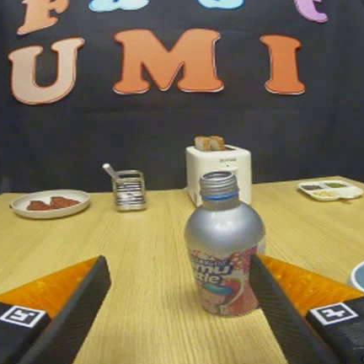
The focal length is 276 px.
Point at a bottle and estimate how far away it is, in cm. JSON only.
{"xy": [223, 247], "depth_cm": 20.5}
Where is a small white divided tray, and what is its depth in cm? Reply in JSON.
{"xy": [330, 189], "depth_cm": 64.4}
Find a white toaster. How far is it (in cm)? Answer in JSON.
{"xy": [216, 161], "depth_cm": 57.3}
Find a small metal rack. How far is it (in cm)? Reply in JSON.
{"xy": [129, 189], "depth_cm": 63.4}
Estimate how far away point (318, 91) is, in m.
0.821
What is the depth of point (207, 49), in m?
0.793
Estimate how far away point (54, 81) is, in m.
0.804
